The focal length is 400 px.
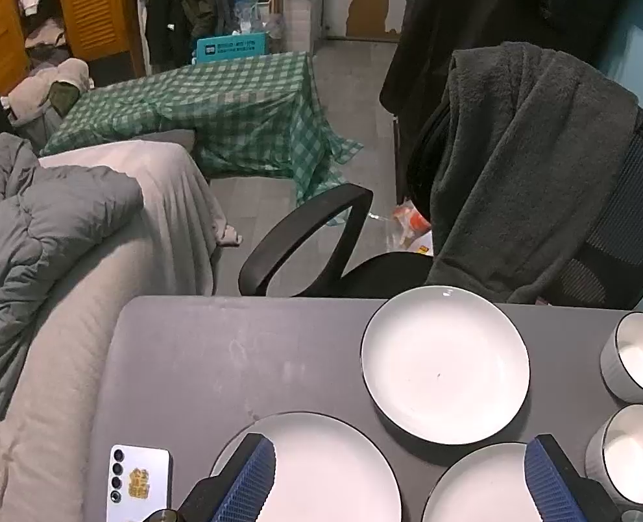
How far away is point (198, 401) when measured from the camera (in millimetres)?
375

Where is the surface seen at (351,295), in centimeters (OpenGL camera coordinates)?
(5.2, -6.0, -69.9)

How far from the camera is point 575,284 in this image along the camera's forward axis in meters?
0.57

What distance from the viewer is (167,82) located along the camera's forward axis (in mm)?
1501

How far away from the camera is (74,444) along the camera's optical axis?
1.864 ft

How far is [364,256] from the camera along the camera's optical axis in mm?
1333

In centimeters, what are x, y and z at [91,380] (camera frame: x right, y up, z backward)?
(-46.0, -20.3, -66.1)

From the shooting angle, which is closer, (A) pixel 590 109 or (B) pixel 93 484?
(B) pixel 93 484

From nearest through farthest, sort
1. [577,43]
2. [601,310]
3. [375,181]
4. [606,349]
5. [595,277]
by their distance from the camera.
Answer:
[606,349], [601,310], [595,277], [577,43], [375,181]

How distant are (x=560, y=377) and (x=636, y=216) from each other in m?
0.28

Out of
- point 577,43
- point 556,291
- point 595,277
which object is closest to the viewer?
point 595,277

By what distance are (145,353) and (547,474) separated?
420 millimetres

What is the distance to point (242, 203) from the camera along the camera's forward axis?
4.961ft

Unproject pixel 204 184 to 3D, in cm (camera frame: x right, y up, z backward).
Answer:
(-39.2, 26.0, -127.1)

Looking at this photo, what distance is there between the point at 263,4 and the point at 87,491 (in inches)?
79.47

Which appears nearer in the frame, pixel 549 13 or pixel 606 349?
pixel 606 349

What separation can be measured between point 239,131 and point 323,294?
99.3cm

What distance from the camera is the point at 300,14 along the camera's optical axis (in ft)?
6.66

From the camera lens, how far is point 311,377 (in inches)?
15.22

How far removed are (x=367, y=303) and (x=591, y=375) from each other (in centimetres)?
27.6

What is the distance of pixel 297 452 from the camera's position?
1.080 feet

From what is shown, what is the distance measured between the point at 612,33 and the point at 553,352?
0.93 m

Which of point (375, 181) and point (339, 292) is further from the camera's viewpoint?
point (375, 181)
